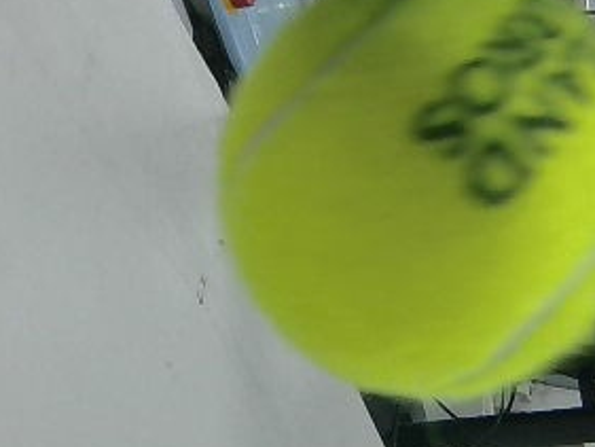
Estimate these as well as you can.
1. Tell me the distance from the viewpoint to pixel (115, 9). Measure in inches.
21.6 inches
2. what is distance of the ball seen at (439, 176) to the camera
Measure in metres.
0.163 metres
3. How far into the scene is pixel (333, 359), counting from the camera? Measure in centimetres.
18.5 centimetres
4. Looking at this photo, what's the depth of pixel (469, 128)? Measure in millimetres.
162 millimetres
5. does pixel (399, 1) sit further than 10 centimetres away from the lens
yes
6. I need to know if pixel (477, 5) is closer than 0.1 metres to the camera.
no
